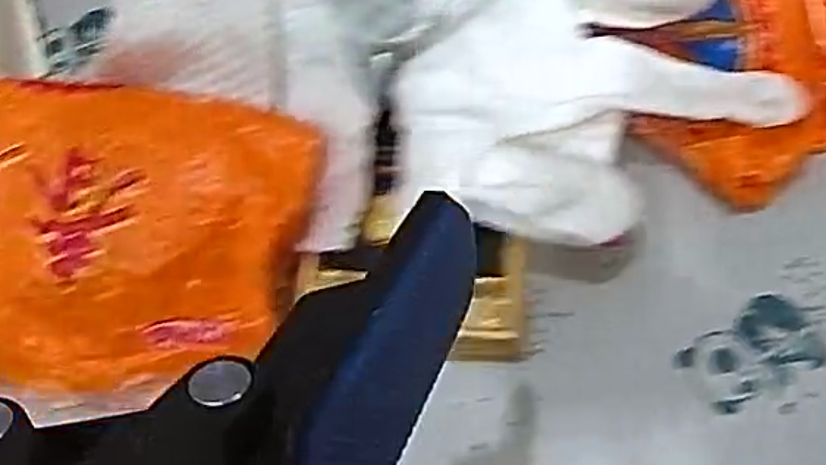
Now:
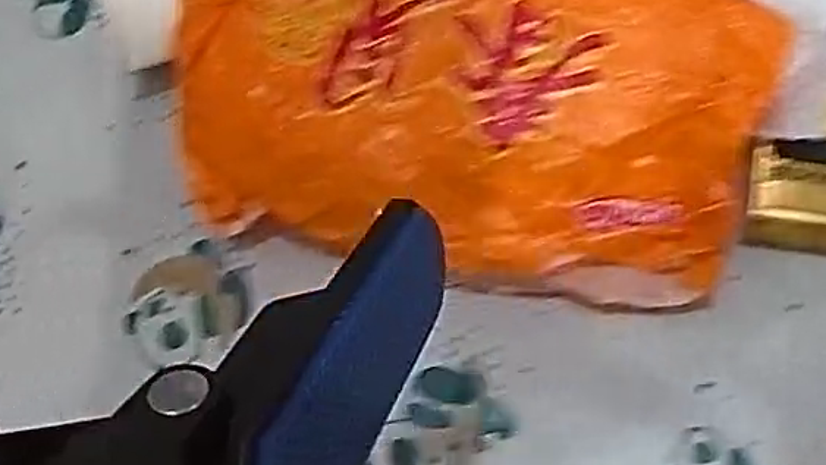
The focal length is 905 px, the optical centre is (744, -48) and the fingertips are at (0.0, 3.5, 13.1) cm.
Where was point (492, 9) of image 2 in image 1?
[51, 157]
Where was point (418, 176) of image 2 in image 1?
[12, 314]
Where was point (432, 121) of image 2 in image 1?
[14, 264]
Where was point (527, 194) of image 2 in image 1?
[99, 322]
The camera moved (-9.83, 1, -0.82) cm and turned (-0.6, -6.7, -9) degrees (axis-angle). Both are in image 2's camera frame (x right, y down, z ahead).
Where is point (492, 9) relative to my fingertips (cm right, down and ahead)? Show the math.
Same point in image 1: (51, 157)
Lens distortion: too large to triangulate
Depth ≈ 19.9 cm
Right of the camera ≈ -5.7 cm
Down from the camera ≈ 1.3 cm
From the fingertips = (right, down, depth) − fingertips = (-5.7, 1.3, 19.9) − (0.0, 3.5, 13.1) = (-5.7, -2.2, 6.8) cm
If I closed now, would that point be between the fingertips? no
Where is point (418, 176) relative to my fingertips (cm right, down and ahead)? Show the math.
Same point in image 1: (12, 314)
Lens distortion: too large to triangulate
Depth ≈ 17.9 cm
Right of the camera ≈ -6.9 cm
Down from the camera ≈ 4.7 cm
From the fingertips = (right, down, depth) − fingertips = (-6.9, 4.7, 17.9) − (0.0, 3.5, 13.1) = (-6.9, 1.2, 4.8) cm
If I closed now, would that point be between the fingertips? no
